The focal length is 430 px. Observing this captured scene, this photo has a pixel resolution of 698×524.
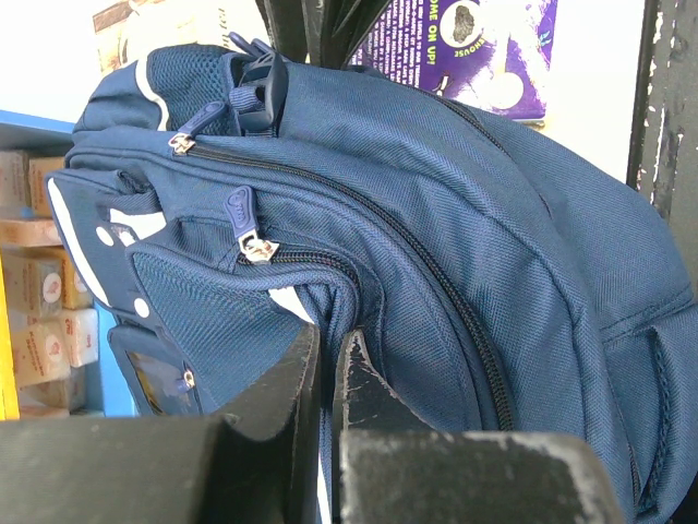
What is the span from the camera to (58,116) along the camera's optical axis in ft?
1.734

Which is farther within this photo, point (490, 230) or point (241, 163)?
point (241, 163)

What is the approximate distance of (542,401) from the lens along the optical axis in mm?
157

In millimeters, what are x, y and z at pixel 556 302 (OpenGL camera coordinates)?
(74, -14, -155)

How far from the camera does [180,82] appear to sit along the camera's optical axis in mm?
244

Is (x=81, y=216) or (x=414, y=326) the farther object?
(x=81, y=216)

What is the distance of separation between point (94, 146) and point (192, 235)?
137 millimetres

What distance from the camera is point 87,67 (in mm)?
496

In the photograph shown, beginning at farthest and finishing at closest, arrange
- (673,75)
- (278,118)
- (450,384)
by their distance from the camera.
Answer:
(673,75)
(278,118)
(450,384)

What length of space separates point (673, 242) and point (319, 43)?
7.95 inches

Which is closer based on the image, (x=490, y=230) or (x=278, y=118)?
(x=490, y=230)

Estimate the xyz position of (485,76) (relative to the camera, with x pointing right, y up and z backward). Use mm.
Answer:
(91, 132, -295)

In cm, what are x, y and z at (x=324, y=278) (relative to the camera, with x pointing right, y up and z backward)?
(-1.1, -0.5, -15.0)

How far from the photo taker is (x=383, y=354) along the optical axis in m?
0.158

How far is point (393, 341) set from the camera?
158 millimetres

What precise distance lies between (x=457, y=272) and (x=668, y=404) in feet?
0.364

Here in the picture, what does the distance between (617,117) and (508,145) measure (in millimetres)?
137

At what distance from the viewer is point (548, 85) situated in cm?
28.5

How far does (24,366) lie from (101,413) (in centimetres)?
10.6

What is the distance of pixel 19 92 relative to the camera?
0.561 meters

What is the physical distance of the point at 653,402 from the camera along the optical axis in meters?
0.181

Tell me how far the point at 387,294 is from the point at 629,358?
0.112m

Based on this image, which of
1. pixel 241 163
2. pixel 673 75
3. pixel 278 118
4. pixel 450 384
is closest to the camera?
pixel 450 384
